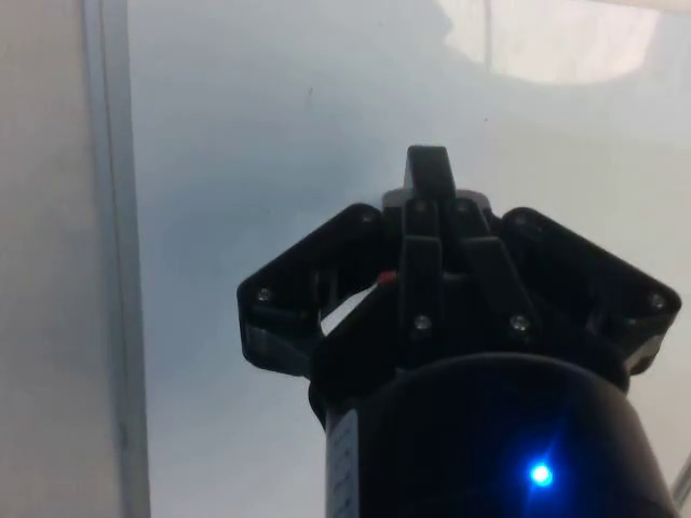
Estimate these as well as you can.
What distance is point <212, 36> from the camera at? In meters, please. 0.287m.
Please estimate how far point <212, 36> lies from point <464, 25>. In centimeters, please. 11.0cm.
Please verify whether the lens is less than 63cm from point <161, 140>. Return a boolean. True
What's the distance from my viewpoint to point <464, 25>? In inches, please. 11.3in.
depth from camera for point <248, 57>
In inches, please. 11.5in.
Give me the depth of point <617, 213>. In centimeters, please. 34.1cm.
